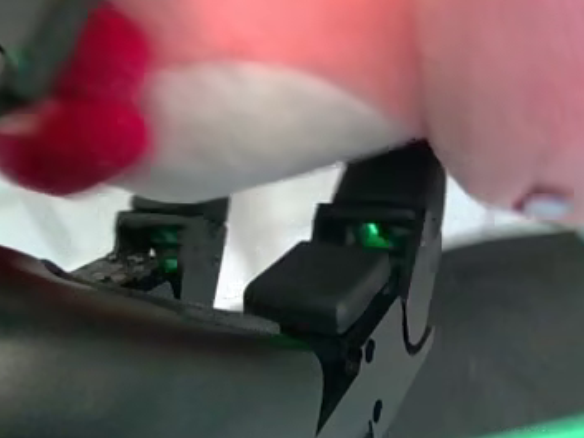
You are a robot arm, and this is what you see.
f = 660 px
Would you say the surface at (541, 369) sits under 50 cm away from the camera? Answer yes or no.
No.

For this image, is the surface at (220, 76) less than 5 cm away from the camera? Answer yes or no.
No.

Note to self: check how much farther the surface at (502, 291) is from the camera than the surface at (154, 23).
73.1 cm.

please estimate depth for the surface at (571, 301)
81.8 cm.

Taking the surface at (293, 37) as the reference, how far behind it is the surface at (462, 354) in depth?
69.1 cm.

